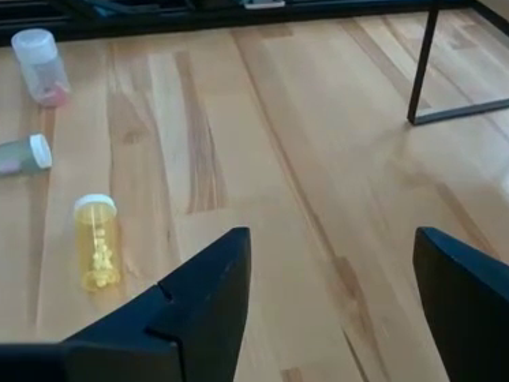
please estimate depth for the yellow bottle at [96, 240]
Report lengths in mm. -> 297mm
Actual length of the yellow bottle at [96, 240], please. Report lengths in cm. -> 6.3cm
